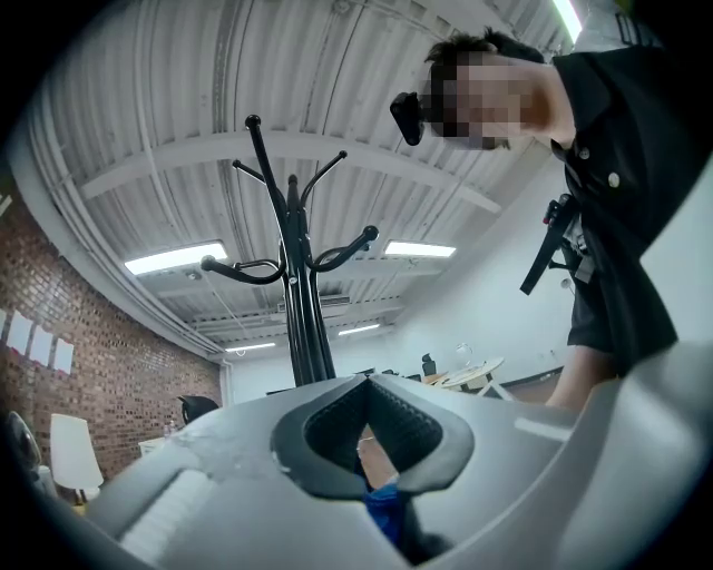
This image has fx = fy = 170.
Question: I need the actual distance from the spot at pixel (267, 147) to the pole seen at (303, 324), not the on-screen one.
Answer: Around 1.5 m.

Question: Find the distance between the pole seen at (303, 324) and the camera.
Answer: It's roughly 0.2 m from the lens.

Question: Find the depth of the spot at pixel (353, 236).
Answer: Roughly 2.4 m from the viewpoint.

